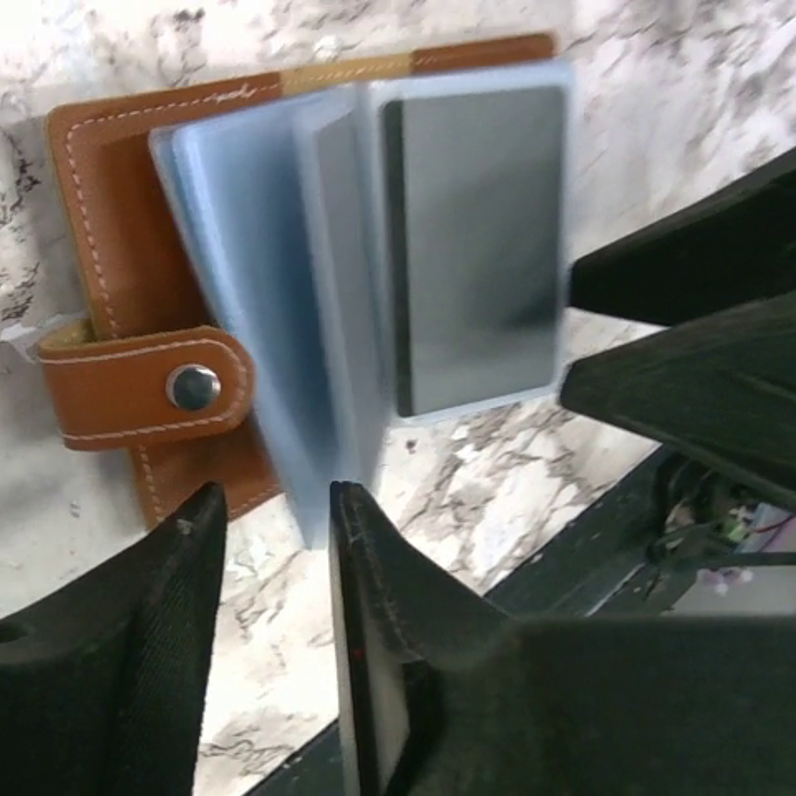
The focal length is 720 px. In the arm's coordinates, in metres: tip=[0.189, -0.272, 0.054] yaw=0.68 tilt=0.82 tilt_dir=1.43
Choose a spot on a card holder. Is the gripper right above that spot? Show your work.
Card holder: pixel (151, 373)
Going straight down, the gripper lands at: (194, 446)
Gap right in the image: about -0.017 m
Gap up in the image: about 0.025 m
Image right, in the arm's axes = (cos(yaw), sin(yaw)) = (cos(0.68), sin(0.68)) = (0.778, 0.629)
Image up, in the arm's axes = (-sin(yaw), cos(yaw)) = (-0.629, 0.778)
Move = gap right * image right + gap up * image up = -0.017 * (0.778, 0.629) + 0.025 * (-0.629, 0.778) = (-0.029, 0.009) m
New position = tip + move = (0.189, -0.272) + (-0.029, 0.009) = (0.160, -0.263) m
Distance to move = sqrt((-0.029)^2 + 0.009^2) = 0.030 m
Lined up (within 0.02 m)? 0.030 >= 0.02, so no
